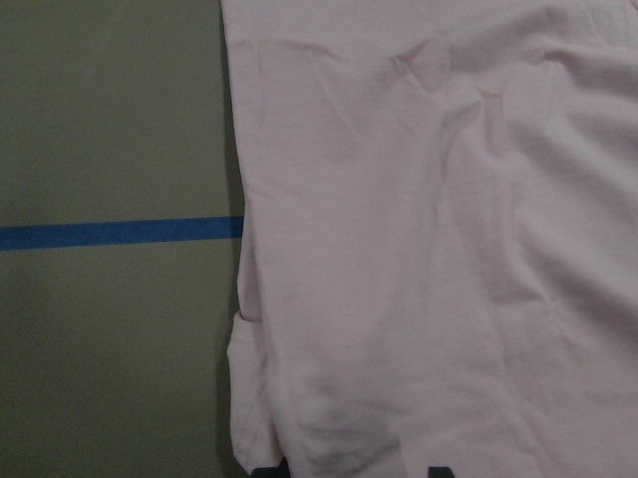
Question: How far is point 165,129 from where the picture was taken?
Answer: I'd estimate 20.8 cm.

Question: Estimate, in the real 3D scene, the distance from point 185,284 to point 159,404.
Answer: Approximately 4.6 cm.

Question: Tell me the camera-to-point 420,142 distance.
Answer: I'd say 21.9 cm.

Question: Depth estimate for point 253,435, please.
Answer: The depth is 16.5 cm.

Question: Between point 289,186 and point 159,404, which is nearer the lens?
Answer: The nearer one is point 159,404.

